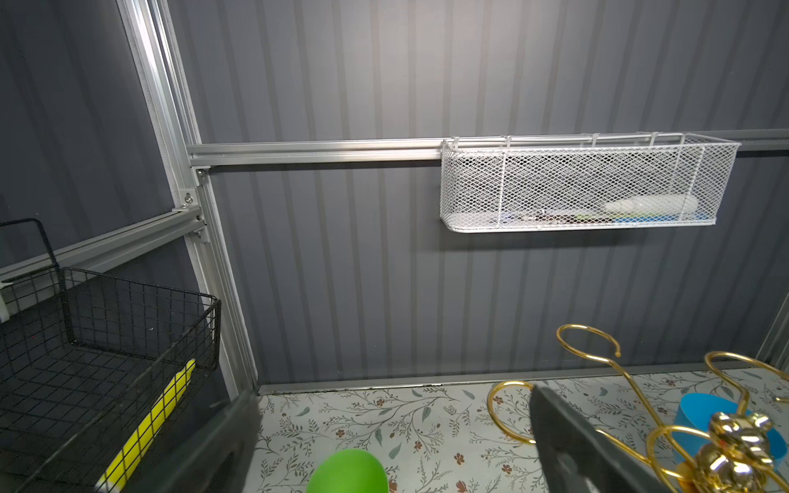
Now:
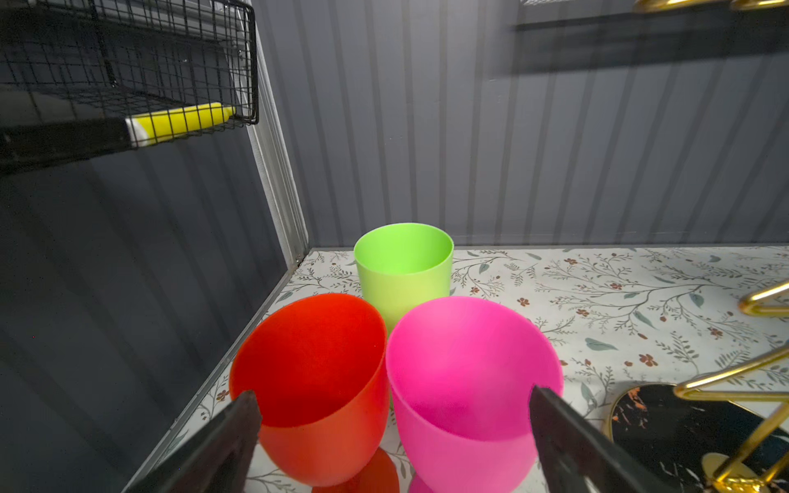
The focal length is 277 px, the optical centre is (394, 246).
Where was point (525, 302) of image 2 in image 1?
[461, 459]
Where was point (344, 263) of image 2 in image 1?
[295, 413]
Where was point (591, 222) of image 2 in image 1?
[513, 354]
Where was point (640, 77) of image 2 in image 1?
[533, 256]
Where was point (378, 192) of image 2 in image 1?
[329, 335]
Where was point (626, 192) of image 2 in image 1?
[535, 332]
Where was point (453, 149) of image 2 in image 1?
[396, 301]
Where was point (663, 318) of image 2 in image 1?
hidden
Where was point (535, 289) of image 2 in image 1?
[469, 440]
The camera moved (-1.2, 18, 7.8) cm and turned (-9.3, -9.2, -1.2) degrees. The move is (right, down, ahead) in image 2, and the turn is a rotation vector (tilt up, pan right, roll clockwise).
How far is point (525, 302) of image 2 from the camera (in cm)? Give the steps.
In image 1: (461, 459)
Lens distortion: small, but non-square pixels can throw off triangulation
Depth by eye ≈ 40.5 cm
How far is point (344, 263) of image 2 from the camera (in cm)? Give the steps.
In image 1: (295, 413)
Lens distortion: small, but non-square pixels can throw off triangulation
Depth by eye ≈ 53.6 cm
